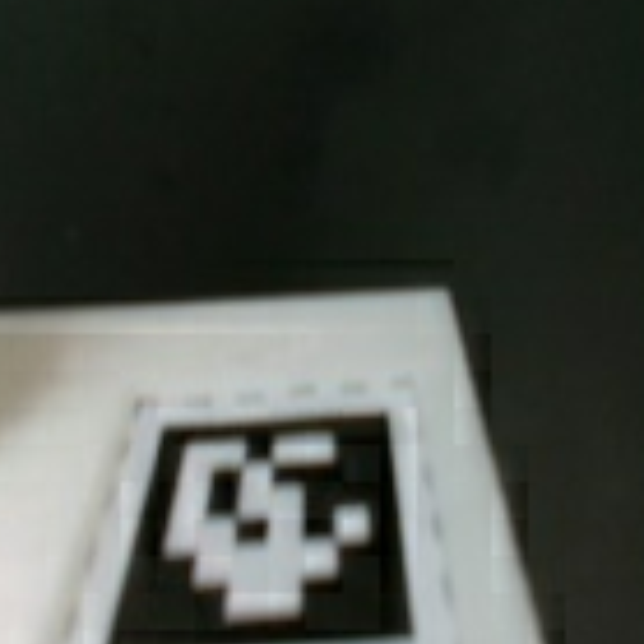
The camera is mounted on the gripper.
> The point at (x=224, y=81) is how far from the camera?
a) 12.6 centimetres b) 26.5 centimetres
a) 12.6 centimetres
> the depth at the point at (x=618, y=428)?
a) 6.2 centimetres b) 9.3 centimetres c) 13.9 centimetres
c) 13.9 centimetres
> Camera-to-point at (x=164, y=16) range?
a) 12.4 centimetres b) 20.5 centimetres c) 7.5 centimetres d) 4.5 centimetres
a) 12.4 centimetres
